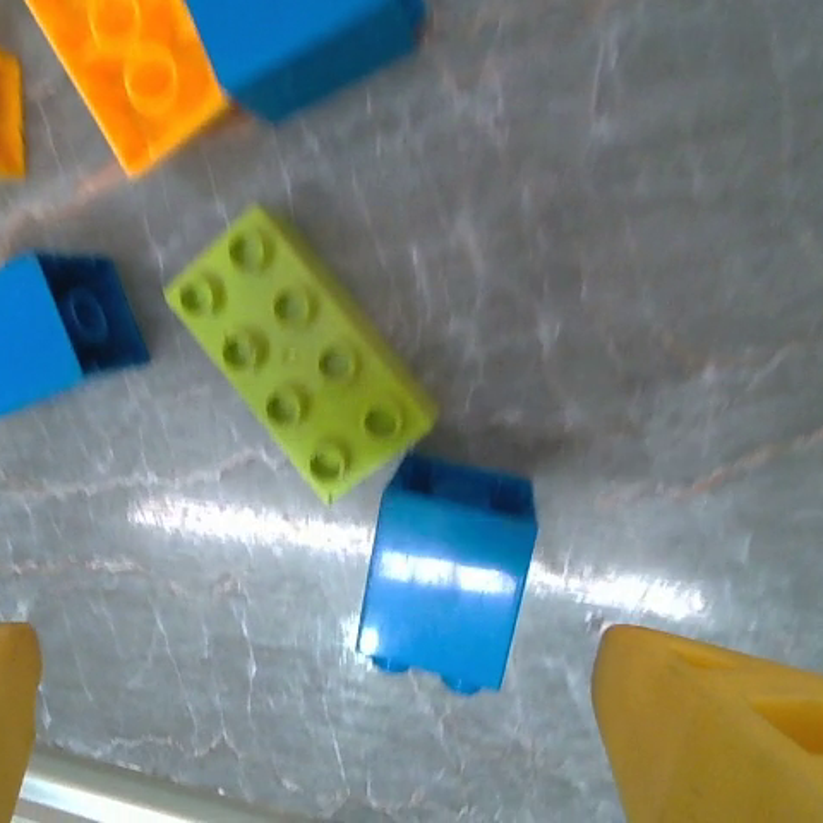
The real-world width of the long lime green brick located at (263, 304) is close to 0.033m.
The distance of the six-stud blue brick located at (282, 55) from the long lime green brick located at (263, 304) is about 0.050m.
The depth of the long lime green brick located at (263, 304) is 0.151m.
The actual length of the long lime green brick located at (263, 304) is close to 0.061m.
The camera is separated from the orange brick located at (132, 55) by 0.150m.
